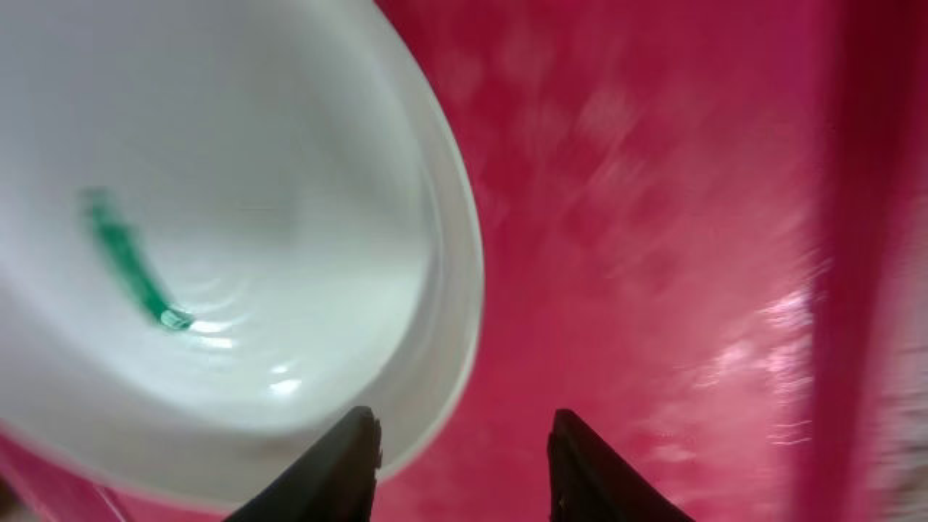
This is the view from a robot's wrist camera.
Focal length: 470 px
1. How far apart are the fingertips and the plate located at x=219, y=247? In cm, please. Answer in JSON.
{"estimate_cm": 9.4}
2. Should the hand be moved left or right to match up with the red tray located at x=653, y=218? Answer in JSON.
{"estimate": "right"}
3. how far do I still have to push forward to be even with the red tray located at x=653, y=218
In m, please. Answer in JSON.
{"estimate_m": 0.047}
